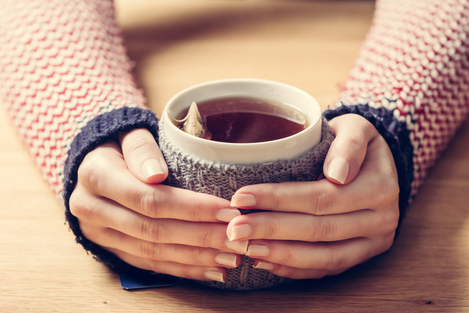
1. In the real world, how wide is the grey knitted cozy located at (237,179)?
10.8 centimetres
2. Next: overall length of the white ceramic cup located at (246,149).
8.4 centimetres
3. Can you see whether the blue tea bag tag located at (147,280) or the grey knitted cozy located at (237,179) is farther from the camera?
the blue tea bag tag
